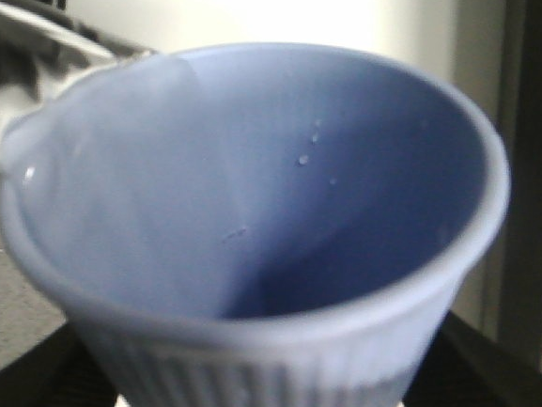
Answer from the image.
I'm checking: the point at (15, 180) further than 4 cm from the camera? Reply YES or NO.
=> YES
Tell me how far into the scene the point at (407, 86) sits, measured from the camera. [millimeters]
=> Close to 94 mm.
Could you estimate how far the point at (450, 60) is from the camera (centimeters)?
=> The point at (450, 60) sits about 31.6 cm away.
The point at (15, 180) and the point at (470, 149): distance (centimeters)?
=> It comes to 7.5 cm.
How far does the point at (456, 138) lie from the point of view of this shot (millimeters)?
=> It's about 81 mm away.
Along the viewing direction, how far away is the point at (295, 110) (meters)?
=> Estimated at 0.113 m.
